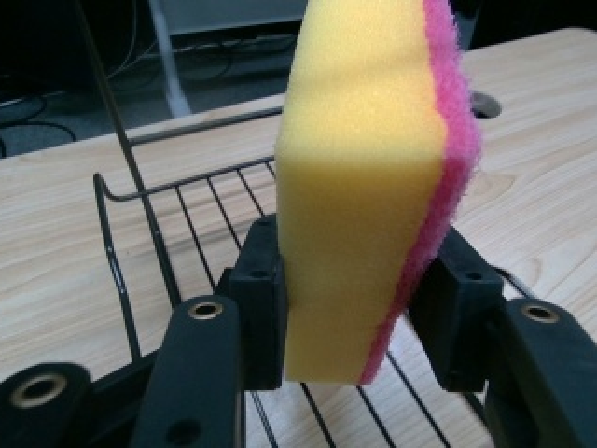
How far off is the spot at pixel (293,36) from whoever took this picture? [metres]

1.922

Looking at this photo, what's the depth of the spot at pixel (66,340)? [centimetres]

19.7

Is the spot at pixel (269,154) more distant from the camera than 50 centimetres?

No

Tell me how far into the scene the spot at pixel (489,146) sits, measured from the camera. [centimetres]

30.7

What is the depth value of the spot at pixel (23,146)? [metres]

1.368

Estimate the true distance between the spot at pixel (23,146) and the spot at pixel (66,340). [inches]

57.4

